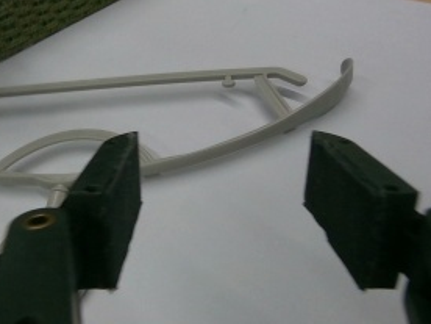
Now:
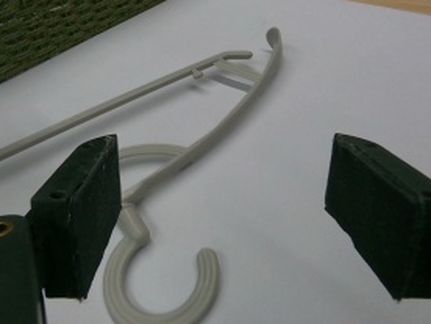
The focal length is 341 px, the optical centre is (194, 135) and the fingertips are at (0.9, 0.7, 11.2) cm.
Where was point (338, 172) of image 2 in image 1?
[314, 169]
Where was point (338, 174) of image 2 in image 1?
[314, 170]
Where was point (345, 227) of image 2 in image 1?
[320, 221]
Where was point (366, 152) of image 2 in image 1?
[338, 148]
